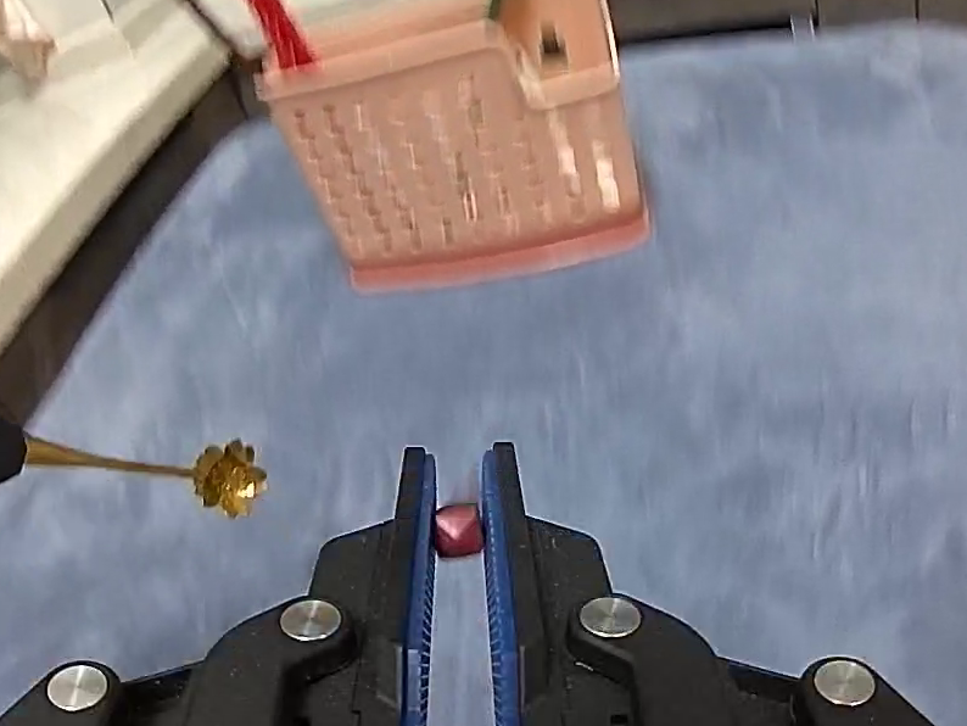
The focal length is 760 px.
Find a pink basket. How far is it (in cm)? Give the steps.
Location: (459, 146)
Endpoints: (305, 175), (621, 101)
Apparent span = √((621 - 305)² + (175 - 101)²) = 325 px
True span ≈ 17.6 cm
Distance = focal length × true span / apparent span = 760 × 17.6 / 325 = 41.2 cm
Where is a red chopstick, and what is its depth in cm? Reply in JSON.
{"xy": [290, 48], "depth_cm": 40.9}
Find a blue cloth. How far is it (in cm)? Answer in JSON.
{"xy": [879, 405], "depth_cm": 29.6}
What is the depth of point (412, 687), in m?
0.07
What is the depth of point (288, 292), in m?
0.49
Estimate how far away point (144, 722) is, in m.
0.06
